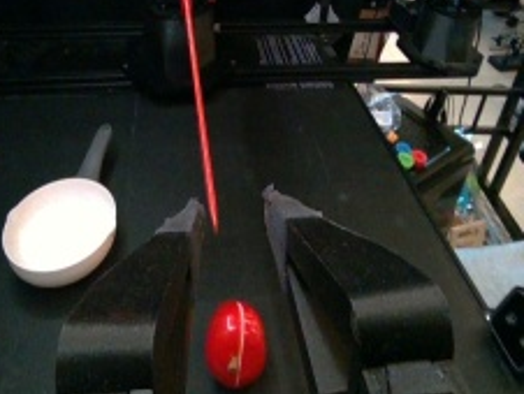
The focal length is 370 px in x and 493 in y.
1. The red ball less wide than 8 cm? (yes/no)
yes
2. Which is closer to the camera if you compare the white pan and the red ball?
The red ball, it seems.
